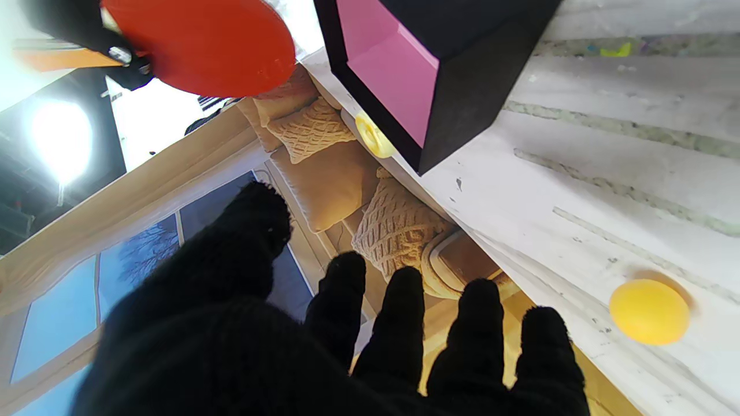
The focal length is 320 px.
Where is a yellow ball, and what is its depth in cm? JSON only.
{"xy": [648, 312], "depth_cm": 19.3}
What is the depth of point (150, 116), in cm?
381.0
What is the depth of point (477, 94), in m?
0.175
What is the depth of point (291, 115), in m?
0.929
